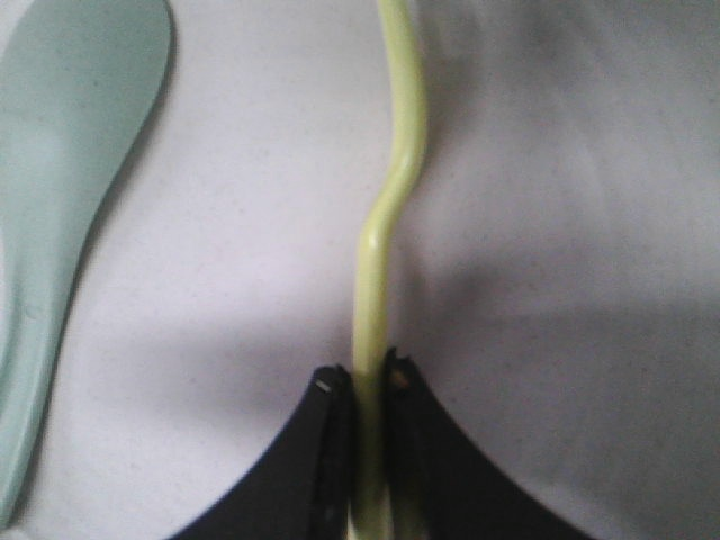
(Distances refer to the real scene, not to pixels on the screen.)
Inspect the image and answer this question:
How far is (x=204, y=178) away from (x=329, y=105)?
3.4 centimetres

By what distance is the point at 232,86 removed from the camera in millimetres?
126

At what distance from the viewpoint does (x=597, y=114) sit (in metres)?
0.12

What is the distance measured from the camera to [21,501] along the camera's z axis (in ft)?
0.48

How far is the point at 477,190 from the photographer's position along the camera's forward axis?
12.3 cm

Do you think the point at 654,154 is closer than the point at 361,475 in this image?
No

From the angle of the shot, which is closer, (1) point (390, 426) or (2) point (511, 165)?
(1) point (390, 426)

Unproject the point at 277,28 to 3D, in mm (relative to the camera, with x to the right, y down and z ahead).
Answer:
(-17, -50, 123)

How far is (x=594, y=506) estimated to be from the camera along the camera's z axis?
0.414ft

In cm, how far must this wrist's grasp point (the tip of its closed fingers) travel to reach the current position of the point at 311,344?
2.3

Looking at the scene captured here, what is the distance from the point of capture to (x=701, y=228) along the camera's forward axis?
0.388 feet

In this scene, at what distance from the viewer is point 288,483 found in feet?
0.24

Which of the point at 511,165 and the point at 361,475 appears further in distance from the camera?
the point at 511,165

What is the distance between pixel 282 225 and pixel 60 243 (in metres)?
0.06

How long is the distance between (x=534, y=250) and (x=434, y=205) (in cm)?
2.4

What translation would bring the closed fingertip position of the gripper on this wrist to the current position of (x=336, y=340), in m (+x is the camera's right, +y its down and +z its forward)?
(-0.008, -0.012, 0.014)

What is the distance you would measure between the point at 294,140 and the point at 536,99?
5.4cm

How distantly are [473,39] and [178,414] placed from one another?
0.365 feet

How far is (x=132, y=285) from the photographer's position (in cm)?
13.4

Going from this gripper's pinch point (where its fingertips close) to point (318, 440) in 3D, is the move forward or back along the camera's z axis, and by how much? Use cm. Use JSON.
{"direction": "back", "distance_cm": 3.3}

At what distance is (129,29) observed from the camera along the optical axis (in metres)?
0.13

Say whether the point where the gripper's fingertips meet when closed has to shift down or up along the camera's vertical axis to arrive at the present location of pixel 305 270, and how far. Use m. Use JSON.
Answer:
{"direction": "up", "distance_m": 0.029}

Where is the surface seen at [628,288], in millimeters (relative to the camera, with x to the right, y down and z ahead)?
(59, 7, 121)

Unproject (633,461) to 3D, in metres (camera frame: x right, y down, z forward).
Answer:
(0.061, 0.045, 0.124)

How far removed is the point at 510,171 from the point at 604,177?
2.0 cm
